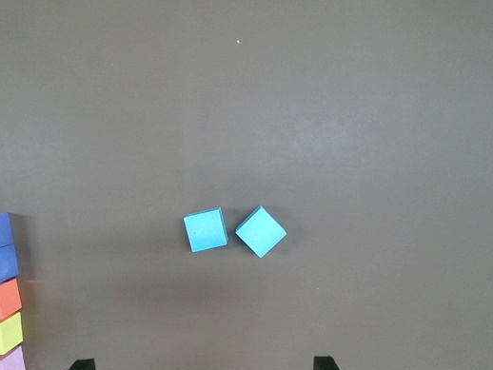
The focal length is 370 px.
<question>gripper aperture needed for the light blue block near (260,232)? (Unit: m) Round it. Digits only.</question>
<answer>0.06</answer>
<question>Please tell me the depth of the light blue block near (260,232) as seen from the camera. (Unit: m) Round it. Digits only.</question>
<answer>0.61</answer>
